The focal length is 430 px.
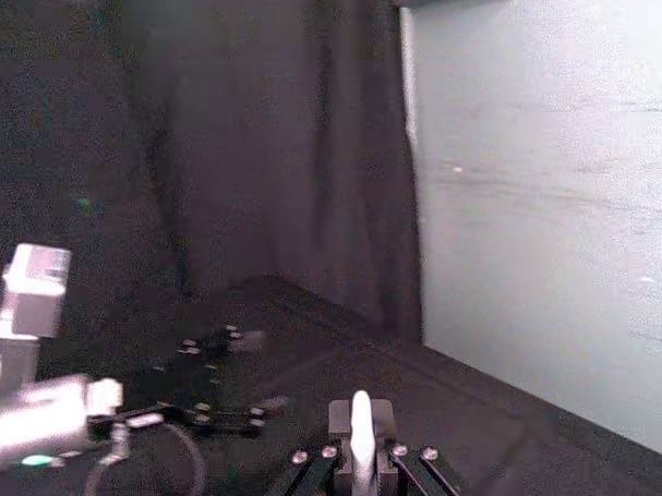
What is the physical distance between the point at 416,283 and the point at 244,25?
1.964 ft

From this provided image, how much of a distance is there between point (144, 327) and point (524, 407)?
59.1cm

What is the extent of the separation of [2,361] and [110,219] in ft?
1.598

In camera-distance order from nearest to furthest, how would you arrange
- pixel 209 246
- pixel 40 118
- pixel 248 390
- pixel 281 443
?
pixel 281 443, pixel 248 390, pixel 40 118, pixel 209 246

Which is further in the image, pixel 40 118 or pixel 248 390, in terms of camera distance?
pixel 40 118

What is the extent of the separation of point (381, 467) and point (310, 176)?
0.755m

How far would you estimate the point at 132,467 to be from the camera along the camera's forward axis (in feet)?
1.434

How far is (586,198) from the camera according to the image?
0.655 metres

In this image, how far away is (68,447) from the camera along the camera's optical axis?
0.312 metres

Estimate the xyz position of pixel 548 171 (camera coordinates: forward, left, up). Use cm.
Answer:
(68.8, -34.9, 12.3)

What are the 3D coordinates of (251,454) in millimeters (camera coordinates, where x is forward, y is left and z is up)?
(440, 82, -214)

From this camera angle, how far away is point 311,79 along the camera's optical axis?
79.3 centimetres

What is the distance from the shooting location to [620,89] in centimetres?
58.3

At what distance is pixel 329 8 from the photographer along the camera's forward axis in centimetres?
76.5

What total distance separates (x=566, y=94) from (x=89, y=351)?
831 mm

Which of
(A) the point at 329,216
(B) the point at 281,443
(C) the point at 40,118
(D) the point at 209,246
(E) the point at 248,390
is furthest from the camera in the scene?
(A) the point at 329,216

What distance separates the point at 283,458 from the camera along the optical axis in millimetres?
431

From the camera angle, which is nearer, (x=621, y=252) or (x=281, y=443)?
(x=281, y=443)

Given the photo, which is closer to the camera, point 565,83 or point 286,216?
point 565,83

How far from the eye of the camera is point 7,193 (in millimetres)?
619

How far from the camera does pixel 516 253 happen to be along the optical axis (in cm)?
77.0

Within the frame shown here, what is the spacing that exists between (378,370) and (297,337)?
150 millimetres

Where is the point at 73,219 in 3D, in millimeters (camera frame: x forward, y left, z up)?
(675, 408, 45)
